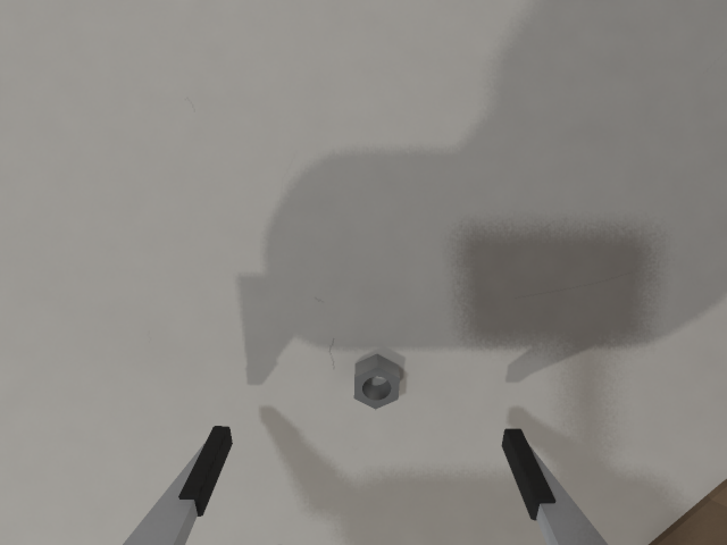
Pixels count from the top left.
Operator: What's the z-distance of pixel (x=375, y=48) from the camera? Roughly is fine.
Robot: 11 centimeters
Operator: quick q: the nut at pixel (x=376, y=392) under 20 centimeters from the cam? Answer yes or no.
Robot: Yes
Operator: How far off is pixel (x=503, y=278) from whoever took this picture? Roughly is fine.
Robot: 13 centimeters
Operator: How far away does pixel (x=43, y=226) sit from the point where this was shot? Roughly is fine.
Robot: 13 centimeters
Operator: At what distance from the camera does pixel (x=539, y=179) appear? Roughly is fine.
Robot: 12 centimeters
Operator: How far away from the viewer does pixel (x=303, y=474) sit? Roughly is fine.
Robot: 17 centimeters
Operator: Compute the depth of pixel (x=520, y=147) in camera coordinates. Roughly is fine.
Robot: 12 centimeters
